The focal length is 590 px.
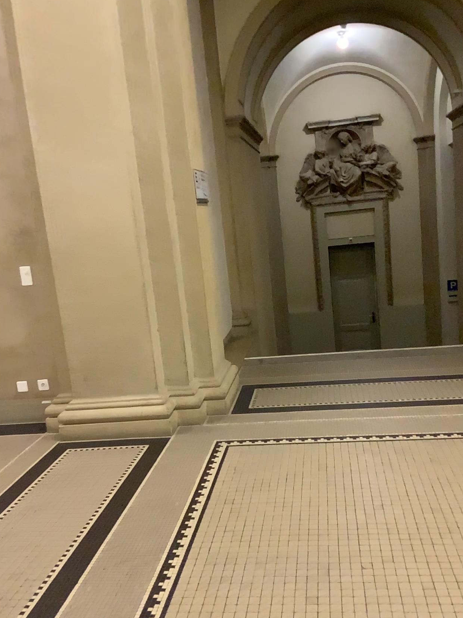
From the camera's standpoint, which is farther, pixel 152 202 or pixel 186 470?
pixel 152 202

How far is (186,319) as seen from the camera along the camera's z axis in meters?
4.43

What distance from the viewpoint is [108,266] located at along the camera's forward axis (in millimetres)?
4085

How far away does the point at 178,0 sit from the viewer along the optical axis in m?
4.16

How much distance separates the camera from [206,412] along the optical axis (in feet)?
14.5

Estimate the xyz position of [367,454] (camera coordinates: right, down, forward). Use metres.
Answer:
(0.81, 0.86, 3.50)

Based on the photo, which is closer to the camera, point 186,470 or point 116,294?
point 186,470

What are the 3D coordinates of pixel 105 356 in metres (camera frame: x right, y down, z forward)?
(-0.89, 0.33, 4.20)

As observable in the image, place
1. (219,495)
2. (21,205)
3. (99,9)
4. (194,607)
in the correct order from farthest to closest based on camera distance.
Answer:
(21,205)
(99,9)
(219,495)
(194,607)

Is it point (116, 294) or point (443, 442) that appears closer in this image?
point (443, 442)

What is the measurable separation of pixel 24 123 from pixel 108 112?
708mm

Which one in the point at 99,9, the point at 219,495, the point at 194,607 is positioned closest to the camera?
the point at 194,607

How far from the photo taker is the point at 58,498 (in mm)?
3309

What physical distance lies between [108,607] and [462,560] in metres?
1.42

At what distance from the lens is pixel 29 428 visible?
184 inches

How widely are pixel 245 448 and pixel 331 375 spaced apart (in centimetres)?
142

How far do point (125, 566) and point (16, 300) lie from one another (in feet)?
8.60

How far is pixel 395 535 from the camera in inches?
102

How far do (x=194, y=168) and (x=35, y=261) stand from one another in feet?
4.56

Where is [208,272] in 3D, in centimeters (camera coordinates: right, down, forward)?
(-18, -29, 474)

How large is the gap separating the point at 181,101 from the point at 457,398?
2.91 m

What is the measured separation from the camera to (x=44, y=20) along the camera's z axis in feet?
12.7

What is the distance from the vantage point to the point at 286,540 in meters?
2.66
